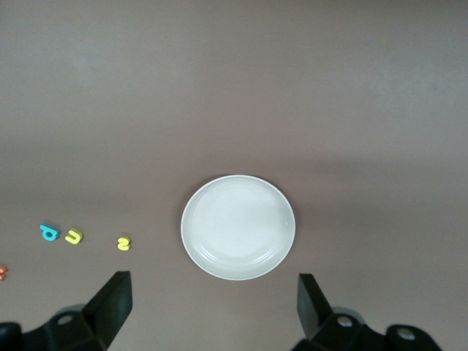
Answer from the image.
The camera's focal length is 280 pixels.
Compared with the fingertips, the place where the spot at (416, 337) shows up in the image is lower.
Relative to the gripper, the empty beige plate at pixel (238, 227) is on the right.
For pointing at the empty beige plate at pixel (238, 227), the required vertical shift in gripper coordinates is down.
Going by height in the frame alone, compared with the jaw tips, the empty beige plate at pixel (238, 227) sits higher.
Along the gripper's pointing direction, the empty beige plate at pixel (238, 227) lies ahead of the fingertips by 34.2 cm.
